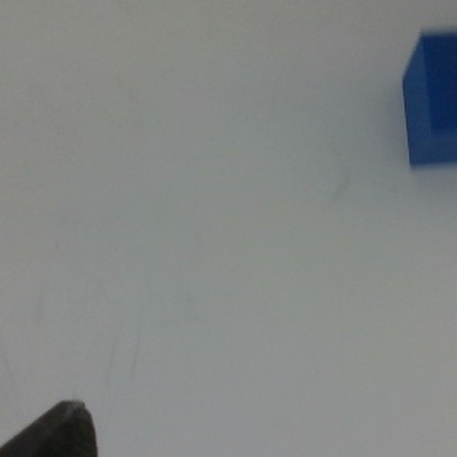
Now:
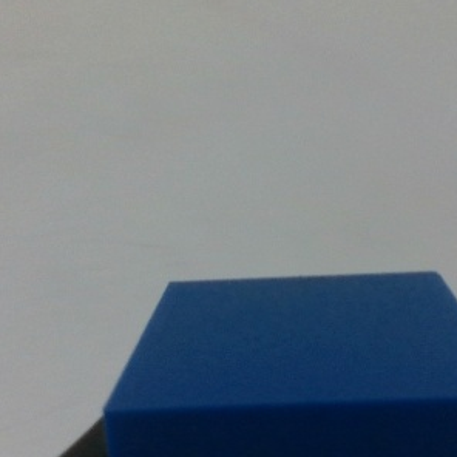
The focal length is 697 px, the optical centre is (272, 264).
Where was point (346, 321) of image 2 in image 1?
moved
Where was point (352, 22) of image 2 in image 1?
out of view
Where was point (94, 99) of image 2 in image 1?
out of view
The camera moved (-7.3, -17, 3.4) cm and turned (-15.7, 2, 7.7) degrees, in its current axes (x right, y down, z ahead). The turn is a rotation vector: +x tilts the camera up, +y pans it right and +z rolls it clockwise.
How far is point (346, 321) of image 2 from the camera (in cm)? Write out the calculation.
Match in image 1: it moved, so can't triangulate
Estimated depth ≈ 12.1 cm
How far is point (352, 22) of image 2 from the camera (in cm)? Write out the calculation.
Match in image 1: out of view, so can't triangulate
Estimated depth ≈ 28.8 cm
